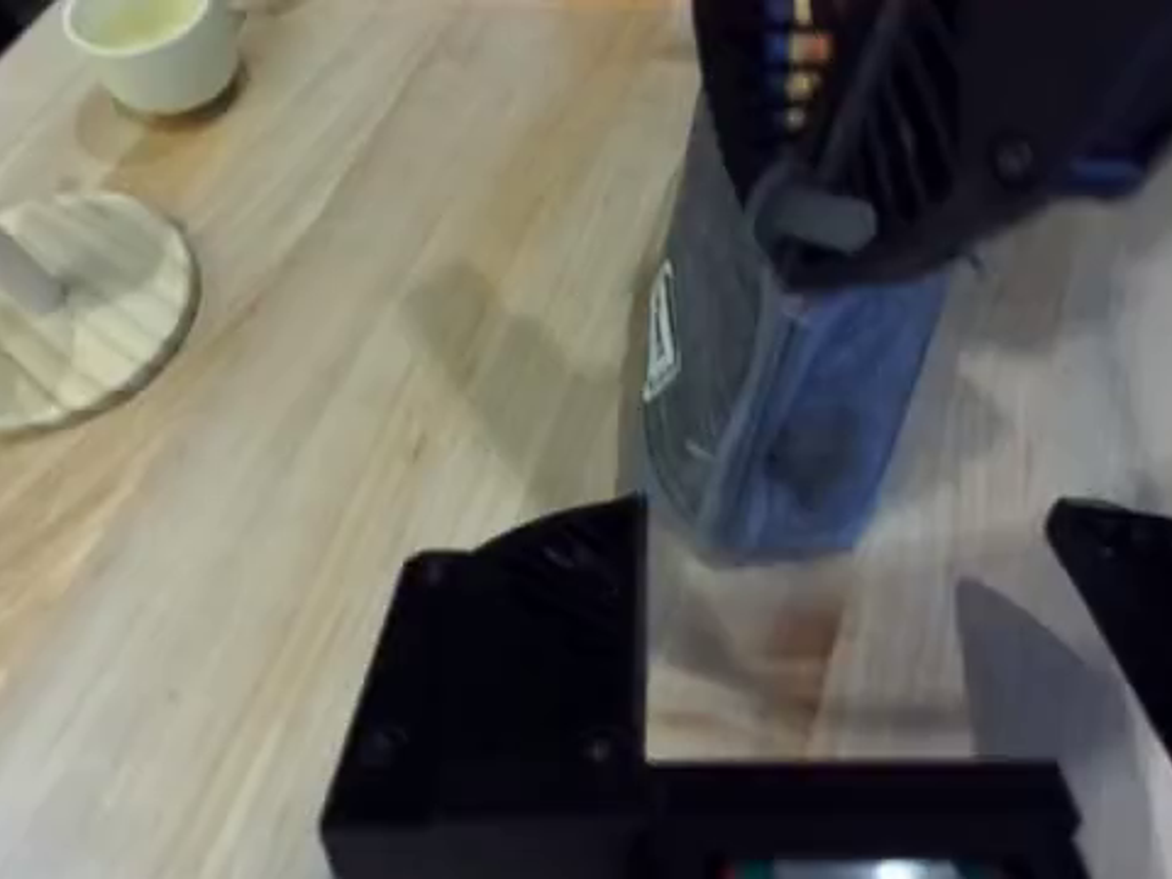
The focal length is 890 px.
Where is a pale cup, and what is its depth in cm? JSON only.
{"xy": [152, 45], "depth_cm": 33.1}
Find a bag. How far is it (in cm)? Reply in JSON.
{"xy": [784, 418], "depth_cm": 22.2}
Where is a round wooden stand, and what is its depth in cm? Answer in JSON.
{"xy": [54, 308], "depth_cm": 31.4}
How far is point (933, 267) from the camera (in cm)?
14.2
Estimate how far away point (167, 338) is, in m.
0.310
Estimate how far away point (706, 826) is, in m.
0.103
